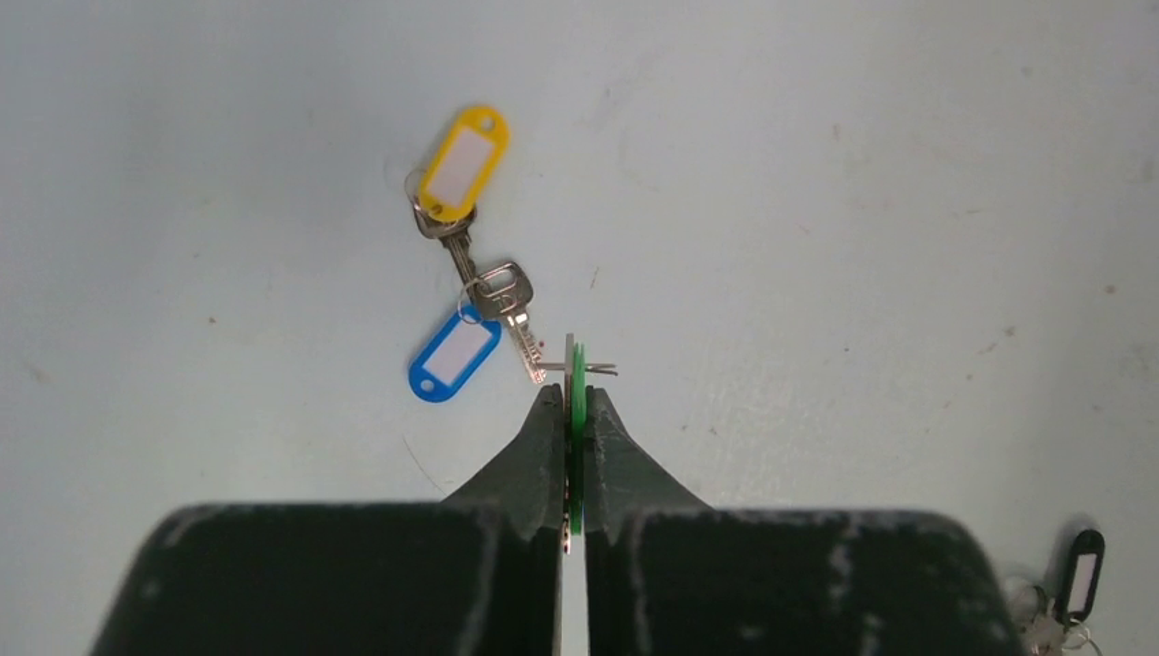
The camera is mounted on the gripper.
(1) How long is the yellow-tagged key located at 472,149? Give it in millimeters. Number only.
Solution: 49
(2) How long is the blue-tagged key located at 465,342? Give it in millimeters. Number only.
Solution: 44
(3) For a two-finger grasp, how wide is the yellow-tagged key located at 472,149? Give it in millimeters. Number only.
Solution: 22
